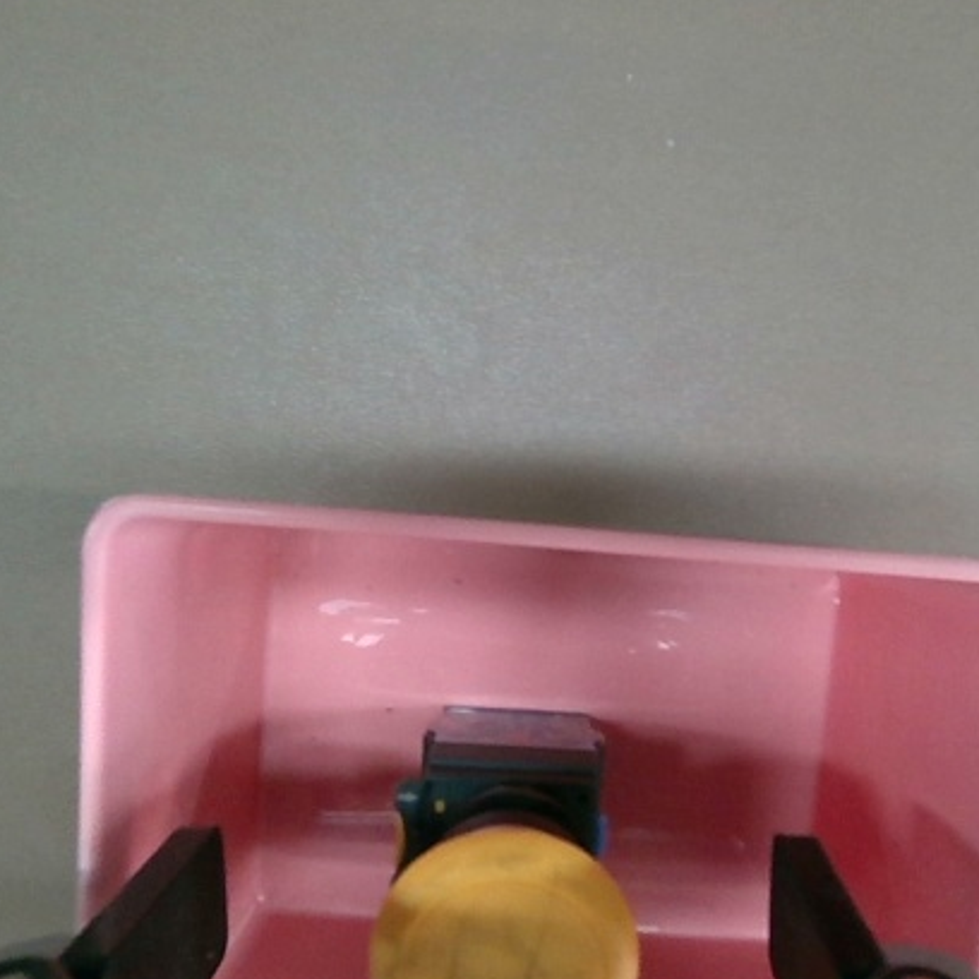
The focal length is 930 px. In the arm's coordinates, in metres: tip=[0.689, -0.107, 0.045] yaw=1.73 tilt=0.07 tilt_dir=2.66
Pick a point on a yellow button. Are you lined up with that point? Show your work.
Yellow button: pixel (505, 961)
Where the gripper would land: (506, 857)
Gap right in the picture ≈ 0.000 m
Gap up in the picture ≈ 0.000 m
Picture right, in the arm's axes = (cos(yaw), sin(yaw)) = (cos(1.73), sin(1.73)) = (-0.159, 0.987)
Picture up, in the arm's axes = (-sin(yaw), cos(yaw)) = (-0.987, -0.159)
Move = gap right × picture right + gap up × picture up = 0.000 × (-0.159, 0.987) + 0.000 × (-0.987, -0.159) = (0.000, 0.000) m
Goal = tip + move = (0.689, -0.107) + (0.000, 0.000) = (0.689, -0.107) m
Length of the move = √(0.000² + 0.000²) = 0.000 m
Lined up (within 0.02 m)? 0.000 < 0.02, so yes
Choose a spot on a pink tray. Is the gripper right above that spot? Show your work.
Pink tray: pixel (277, 653)
Where the gripper would land: (506, 857)
Gap right in the picture ≈ -0.051 m
Gap up in the picture ≈ 0.028 m
Picture right, in the arm's axes = (cos(yaw), sin(yaw)) = (cos(1.73), sin(1.73)) = (-0.159, 0.987)
Picture up, in the arm's axes = (-sin(yaw), cos(yaw)) = (-0.987, -0.159)
Move = gap right × picture right + gap up × picture up = -0.051 × (-0.159, 0.987) + 0.028 × (-0.987, -0.159) = (-0.020, -0.055) m
Goal = tip + move = (0.689, -0.107) + (-0.020, -0.055) = (0.669, -0.162) m
Length of the move = √((-0.020)² + (-0.055)²) = 0.059 m
Lined up (within 0.02 m)? 0.059 ≥ 0.02, so no
